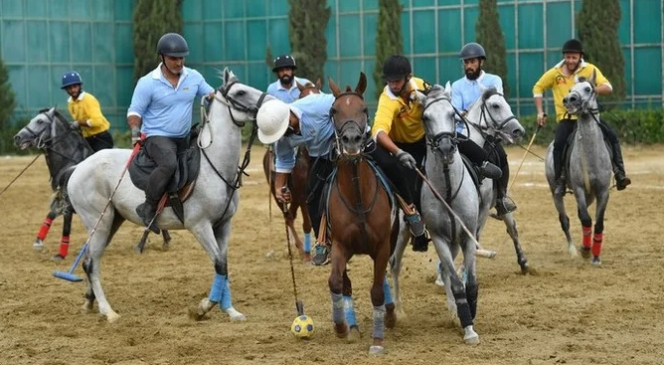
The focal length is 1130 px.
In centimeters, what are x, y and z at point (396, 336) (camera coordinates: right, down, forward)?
(58, 139, 1025)

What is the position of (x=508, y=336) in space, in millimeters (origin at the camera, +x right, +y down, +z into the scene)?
(1561, 1363, 10002)

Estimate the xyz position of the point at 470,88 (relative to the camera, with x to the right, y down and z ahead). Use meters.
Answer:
(1.62, -1.10, 13.22)

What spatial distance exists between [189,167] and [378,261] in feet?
8.58

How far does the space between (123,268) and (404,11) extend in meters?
30.0

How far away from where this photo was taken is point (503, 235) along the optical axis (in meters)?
17.8

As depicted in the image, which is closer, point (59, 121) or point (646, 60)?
point (59, 121)

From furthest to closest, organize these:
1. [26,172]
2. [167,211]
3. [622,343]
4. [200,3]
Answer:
[200,3] → [26,172] → [167,211] → [622,343]

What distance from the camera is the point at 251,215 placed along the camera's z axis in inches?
853

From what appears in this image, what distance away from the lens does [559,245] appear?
16.4m

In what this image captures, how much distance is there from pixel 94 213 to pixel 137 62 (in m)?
33.1

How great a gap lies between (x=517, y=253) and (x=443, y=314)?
8.52 feet

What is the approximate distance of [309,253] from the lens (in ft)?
49.6

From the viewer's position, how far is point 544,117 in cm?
1489

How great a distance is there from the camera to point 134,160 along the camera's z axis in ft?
38.1

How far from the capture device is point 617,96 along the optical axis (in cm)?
3754

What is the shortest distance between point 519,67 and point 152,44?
46.1 feet

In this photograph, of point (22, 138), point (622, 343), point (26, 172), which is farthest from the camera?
point (26, 172)

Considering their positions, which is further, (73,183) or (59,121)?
(59,121)

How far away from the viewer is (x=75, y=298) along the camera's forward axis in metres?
13.0

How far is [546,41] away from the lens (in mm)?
41233

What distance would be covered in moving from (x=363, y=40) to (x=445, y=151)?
35427mm

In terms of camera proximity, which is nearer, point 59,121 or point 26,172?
point 59,121
